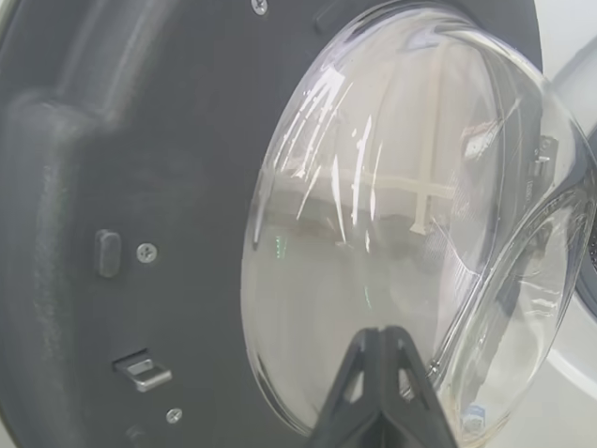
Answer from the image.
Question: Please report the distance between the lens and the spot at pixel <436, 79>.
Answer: 9.7 in

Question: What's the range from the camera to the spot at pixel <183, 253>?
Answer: 7.5 in

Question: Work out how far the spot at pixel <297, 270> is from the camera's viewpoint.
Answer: 8.7 in

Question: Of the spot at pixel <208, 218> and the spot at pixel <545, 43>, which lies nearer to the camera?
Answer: The spot at pixel <208, 218>

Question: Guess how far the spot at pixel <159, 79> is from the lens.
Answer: 6.8 in

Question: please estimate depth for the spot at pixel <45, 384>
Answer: 6.5 in

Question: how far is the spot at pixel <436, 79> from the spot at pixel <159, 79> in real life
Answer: 5.6 in

